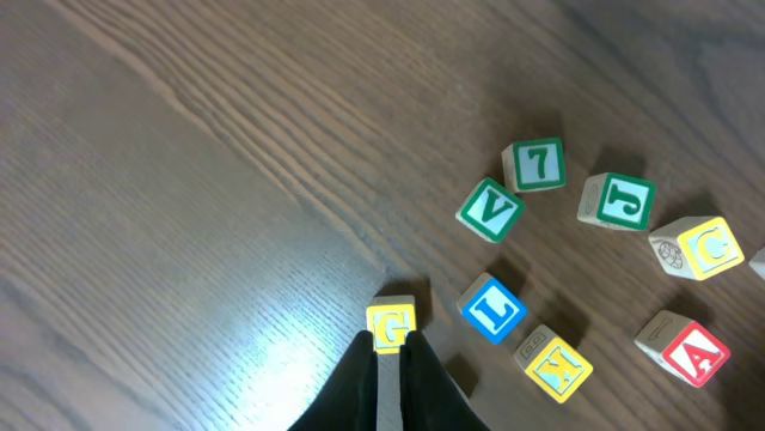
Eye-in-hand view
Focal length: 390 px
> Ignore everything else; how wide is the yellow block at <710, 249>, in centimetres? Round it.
3cm
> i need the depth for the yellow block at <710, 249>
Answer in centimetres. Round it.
23cm
